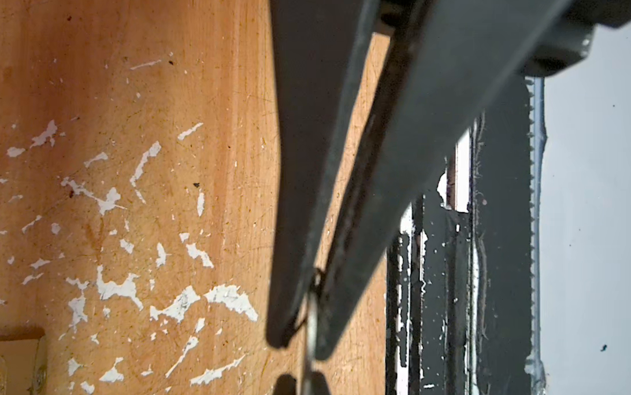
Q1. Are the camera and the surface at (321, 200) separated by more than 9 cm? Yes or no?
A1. No.

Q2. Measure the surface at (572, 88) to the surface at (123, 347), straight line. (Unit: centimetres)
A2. Approx. 40.4 cm.

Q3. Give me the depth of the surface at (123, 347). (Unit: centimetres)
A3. Approx. 25.2 cm.

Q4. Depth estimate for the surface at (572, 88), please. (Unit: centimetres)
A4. Approx. 34.7 cm.

